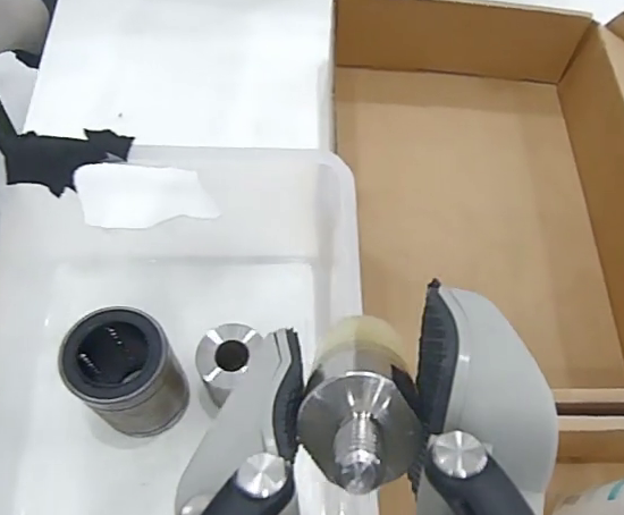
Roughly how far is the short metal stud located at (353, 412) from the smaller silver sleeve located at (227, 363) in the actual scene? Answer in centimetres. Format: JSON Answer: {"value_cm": 20.6}
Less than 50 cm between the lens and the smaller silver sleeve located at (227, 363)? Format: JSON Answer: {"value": true}
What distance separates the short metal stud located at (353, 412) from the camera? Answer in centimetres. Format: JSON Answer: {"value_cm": 10.5}
